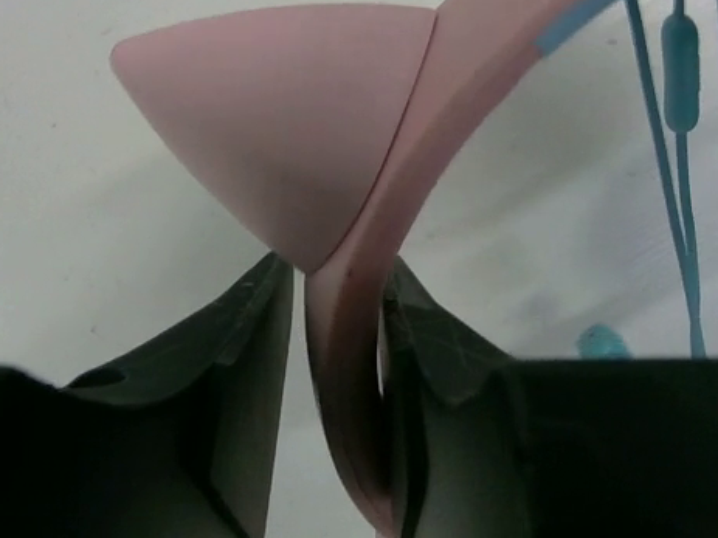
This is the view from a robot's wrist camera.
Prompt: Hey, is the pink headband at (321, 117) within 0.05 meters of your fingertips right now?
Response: no

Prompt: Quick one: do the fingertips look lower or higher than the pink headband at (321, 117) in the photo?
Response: lower

